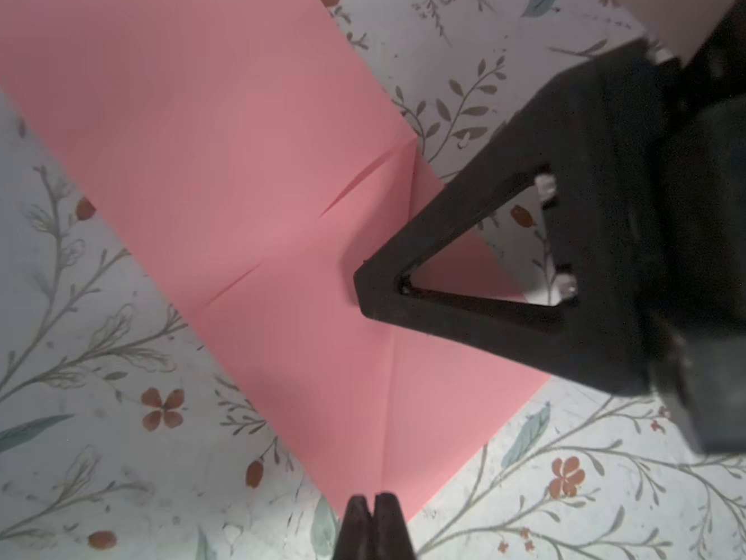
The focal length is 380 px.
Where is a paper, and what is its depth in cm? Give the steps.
Pixel: (200, 97)
Edge pixels: (158, 286), (390, 102)
Apparent span = sqrt((390 - 158)^2 + (286 - 102)^2) = 296 px
True span ≈ 9.9 cm
Distance from the camera = focal length * true span / apparent span = 380 * 9.9 / 296 = 12.7 cm
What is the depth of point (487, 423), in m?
0.139
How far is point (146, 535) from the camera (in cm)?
12.1
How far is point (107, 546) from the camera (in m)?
0.120
